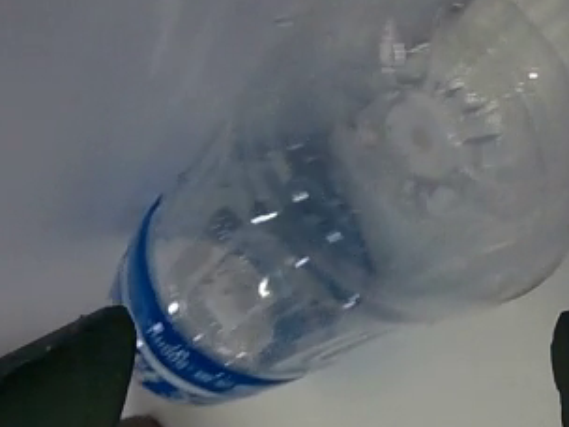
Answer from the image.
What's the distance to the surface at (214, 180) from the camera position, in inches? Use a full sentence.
The camera is separated from the surface at (214, 180) by 7.6 inches.

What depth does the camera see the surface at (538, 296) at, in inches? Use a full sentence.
The camera sees the surface at (538, 296) at a depth of 6.0 inches.

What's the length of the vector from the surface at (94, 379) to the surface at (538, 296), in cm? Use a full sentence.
The vector from the surface at (94, 379) to the surface at (538, 296) has a length of 9.1 centimeters.

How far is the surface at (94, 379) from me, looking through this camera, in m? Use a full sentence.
Seen from the camera, the surface at (94, 379) lies at a depth of 0.135 meters.

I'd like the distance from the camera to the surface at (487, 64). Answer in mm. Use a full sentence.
Relative to the camera, the surface at (487, 64) sits at a depth of 150 millimeters.

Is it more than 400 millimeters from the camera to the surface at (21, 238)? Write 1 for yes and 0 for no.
0

